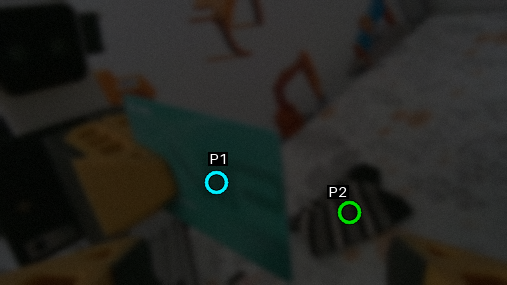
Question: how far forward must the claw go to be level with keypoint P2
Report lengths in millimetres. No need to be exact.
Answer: 287 millimetres

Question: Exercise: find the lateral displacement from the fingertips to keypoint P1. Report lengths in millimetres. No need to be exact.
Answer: left by 18 millimetres

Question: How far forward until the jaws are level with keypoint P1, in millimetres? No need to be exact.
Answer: 29 millimetres

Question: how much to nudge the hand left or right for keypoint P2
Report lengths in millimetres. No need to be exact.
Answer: right by 108 millimetres

